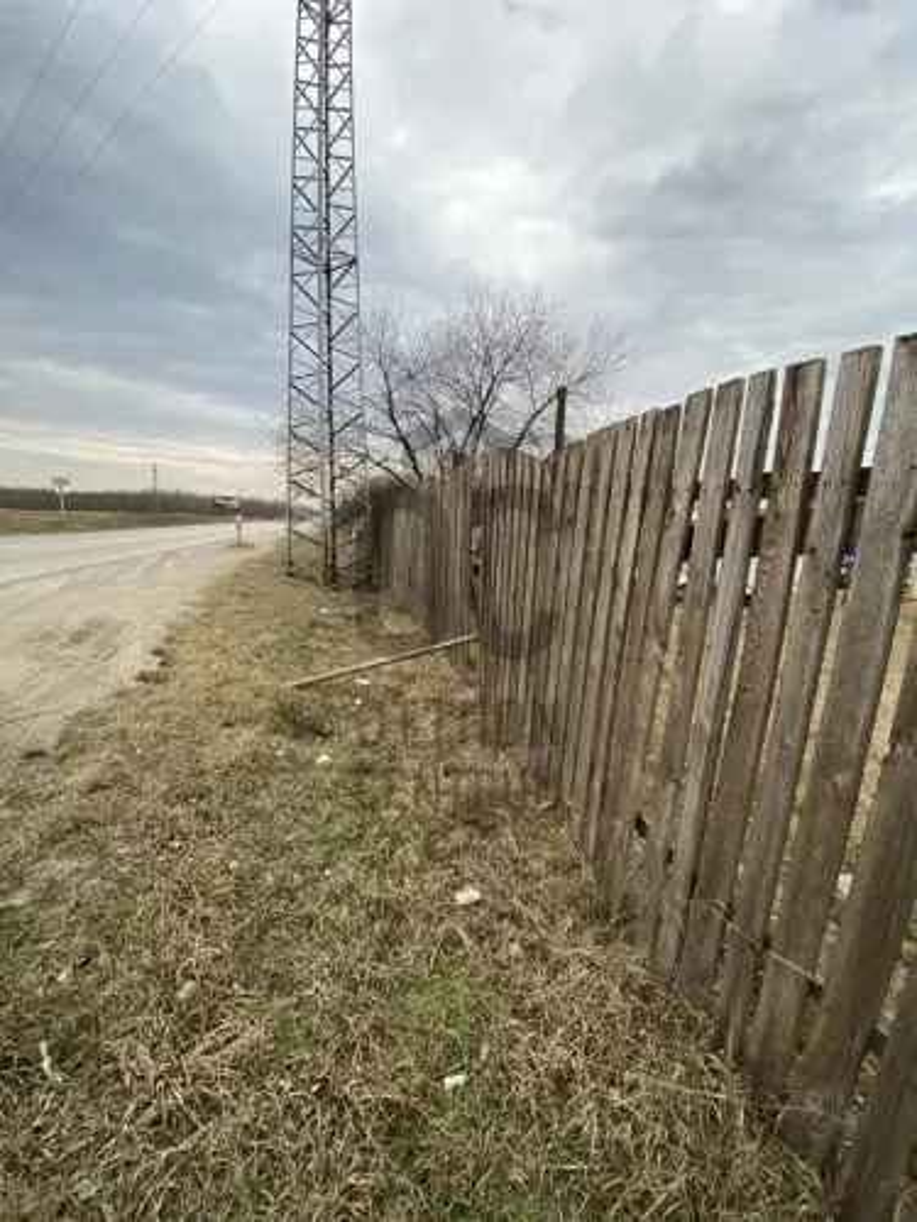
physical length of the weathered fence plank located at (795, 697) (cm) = 160
